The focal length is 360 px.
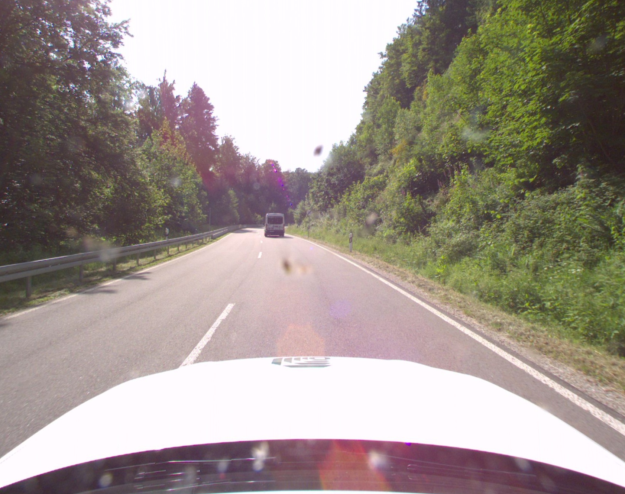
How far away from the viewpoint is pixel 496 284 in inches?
333

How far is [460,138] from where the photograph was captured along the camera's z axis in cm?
2005

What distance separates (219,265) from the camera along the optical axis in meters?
13.1

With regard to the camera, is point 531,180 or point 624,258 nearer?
point 624,258

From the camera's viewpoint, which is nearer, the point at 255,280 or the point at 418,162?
the point at 255,280

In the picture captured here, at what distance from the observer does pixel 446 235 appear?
1346 cm

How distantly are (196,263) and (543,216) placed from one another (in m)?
11.5

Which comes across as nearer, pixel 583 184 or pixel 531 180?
pixel 583 184

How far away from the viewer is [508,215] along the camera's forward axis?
12.1 m

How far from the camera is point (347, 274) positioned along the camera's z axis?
1058cm

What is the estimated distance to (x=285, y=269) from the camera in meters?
11.7

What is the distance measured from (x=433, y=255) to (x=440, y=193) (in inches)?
313

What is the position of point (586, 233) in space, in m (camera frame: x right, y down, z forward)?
(6.02, -0.32, 8.25)

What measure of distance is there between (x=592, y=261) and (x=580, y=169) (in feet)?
10.1

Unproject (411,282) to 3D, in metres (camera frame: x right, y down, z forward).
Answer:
(2.44, 0.86, 9.20)

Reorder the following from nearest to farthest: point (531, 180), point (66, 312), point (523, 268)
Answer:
point (66, 312)
point (523, 268)
point (531, 180)

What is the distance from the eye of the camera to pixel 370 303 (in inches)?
269

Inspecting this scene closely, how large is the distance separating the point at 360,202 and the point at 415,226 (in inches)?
396

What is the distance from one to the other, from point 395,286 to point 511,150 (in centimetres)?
853

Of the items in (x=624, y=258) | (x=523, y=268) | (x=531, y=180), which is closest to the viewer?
(x=624, y=258)

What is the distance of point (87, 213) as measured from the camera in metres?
19.8

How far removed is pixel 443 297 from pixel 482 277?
1.46 m

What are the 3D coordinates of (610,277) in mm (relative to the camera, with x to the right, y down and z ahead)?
(5285, 522, 6751)
